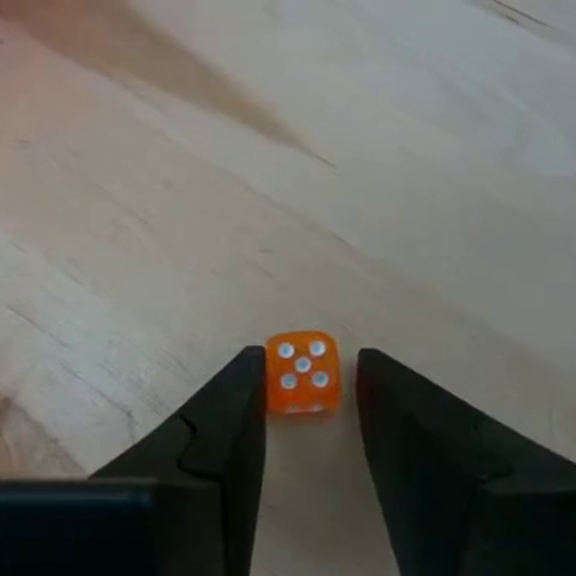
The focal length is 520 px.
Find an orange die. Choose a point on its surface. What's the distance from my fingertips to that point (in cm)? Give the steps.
Where the fingertips would meet: pixel (313, 382), depth ≈ 11.0 cm
Orange die: pixel (301, 373), depth ≈ 9.9 cm
Forward = object depth − fingertip depth = 9.9 − 11.0 = -1.1 cm
Right of the fingertips ≈ -0.3 cm
Down from the fingertips ≈ -0.3 cm
Straight-line distance = √(forward² + right² + down²) = √((-1.1)² + (-0.3)² + (-0.3)²) = 1.2 cm
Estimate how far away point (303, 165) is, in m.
0.120
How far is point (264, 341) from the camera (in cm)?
10.6
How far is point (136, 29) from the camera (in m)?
0.134
